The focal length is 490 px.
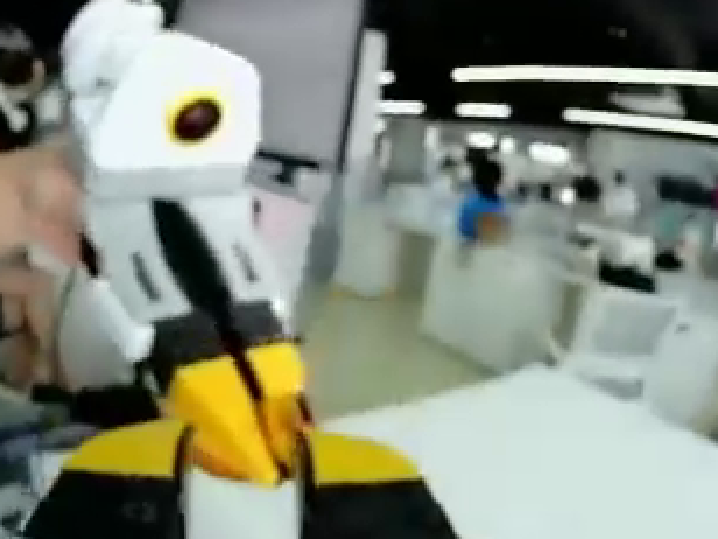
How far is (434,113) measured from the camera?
560.9 centimetres

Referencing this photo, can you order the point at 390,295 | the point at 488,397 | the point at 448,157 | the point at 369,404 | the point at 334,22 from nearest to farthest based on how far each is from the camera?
the point at 334,22 < the point at 488,397 < the point at 369,404 < the point at 390,295 < the point at 448,157

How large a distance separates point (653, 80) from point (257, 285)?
17.760 ft

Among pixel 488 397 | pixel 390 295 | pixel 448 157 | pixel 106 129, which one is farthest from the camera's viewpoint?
pixel 448 157

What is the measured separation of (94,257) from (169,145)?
55mm

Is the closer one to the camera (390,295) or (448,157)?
(390,295)

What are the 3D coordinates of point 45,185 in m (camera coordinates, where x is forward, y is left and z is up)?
(0.211, 0.157, 0.040)

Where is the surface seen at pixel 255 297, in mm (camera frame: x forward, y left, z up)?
(199, 42, -12)

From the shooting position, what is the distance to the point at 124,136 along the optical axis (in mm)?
168

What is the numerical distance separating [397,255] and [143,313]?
383.2 centimetres

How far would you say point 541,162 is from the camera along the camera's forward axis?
5072 millimetres

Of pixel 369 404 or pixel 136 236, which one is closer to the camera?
pixel 136 236

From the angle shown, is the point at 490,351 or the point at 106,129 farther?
the point at 490,351

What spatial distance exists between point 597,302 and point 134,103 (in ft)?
5.967

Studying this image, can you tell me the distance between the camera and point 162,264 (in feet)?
0.593

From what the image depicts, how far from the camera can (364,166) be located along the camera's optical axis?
4318mm

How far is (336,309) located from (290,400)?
3510mm

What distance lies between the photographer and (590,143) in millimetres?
4844

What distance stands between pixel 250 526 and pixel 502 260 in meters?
2.488

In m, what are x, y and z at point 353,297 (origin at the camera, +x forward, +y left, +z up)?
(3.986, 0.043, -0.224)

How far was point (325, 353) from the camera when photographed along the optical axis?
9.402 feet

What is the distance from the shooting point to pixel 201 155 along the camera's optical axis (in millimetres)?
192

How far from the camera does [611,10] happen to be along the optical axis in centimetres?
333.1
